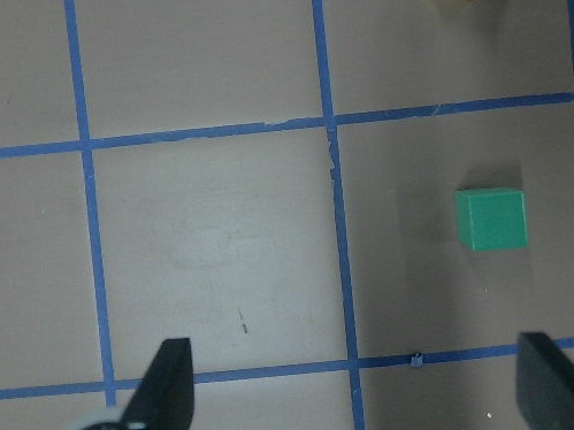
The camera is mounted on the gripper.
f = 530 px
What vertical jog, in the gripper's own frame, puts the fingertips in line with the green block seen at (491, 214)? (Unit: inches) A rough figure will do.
down 1
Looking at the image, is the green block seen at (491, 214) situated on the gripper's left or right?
right
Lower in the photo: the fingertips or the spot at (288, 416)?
the spot at (288, 416)
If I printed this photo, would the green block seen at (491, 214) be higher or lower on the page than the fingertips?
higher
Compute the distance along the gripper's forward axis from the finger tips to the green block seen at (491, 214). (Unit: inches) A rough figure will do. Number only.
12
